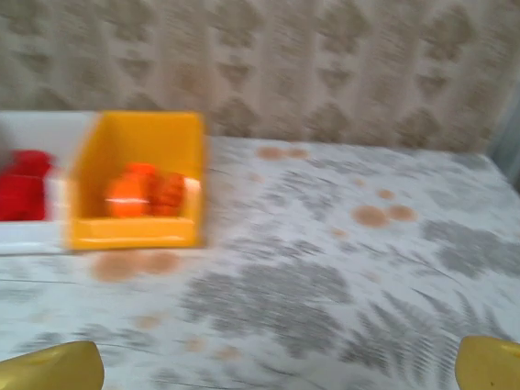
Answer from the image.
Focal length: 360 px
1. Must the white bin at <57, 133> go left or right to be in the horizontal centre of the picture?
right
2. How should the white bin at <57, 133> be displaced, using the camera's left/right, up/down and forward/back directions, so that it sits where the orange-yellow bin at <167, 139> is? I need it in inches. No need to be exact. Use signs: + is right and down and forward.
(5, 0, 1)
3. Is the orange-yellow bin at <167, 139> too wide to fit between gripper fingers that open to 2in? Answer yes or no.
Yes.
